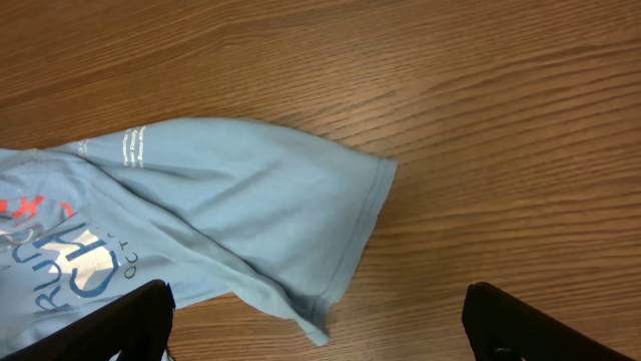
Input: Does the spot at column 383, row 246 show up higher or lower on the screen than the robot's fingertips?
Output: higher
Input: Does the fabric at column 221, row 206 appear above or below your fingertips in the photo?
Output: above
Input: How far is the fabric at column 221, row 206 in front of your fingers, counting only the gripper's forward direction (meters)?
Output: 0.214 meters
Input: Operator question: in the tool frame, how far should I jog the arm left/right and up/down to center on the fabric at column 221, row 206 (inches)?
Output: 3.8 inches to the left / 3.5 inches down
